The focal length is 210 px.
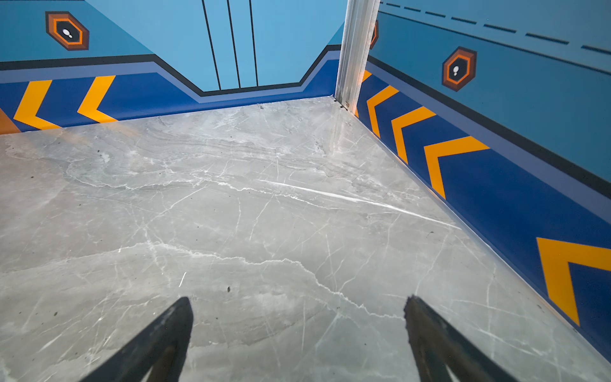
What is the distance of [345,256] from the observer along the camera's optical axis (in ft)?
0.667

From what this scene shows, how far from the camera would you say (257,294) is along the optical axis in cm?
17.6

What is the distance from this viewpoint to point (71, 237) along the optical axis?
0.204 m

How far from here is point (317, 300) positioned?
6.89 inches

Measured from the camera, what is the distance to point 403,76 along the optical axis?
353 millimetres

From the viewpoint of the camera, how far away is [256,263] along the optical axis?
0.194 m

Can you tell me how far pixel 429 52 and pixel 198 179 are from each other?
35.4 centimetres

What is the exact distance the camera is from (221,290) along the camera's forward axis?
0.581 ft

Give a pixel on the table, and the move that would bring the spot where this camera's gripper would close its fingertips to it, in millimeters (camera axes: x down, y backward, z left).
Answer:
[264,215], offset (-20, -138, 36)

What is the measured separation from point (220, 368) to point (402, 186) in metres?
0.251

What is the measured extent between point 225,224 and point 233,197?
1.43 inches

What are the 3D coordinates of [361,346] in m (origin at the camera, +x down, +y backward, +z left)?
(0.109, -0.154, -0.045)

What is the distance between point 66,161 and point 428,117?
0.505 metres

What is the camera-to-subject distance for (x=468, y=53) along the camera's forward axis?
0.257 meters

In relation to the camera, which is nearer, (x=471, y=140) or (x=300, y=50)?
(x=471, y=140)

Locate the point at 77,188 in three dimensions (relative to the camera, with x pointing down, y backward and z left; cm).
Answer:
(0.4, -24.8, 25.5)

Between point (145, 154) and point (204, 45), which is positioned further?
point (204, 45)
